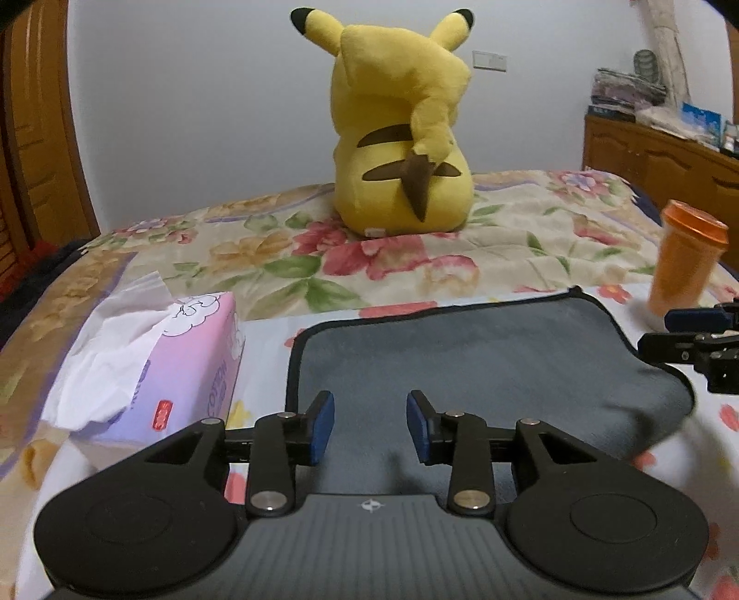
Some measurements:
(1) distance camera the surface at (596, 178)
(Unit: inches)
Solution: 31.1
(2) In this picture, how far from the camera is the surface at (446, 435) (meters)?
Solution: 0.101
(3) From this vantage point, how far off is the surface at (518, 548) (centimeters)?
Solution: 4.4
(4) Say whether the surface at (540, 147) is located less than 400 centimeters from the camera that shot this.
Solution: yes
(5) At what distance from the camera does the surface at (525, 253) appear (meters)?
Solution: 0.478
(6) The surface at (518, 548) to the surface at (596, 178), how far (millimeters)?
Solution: 1074
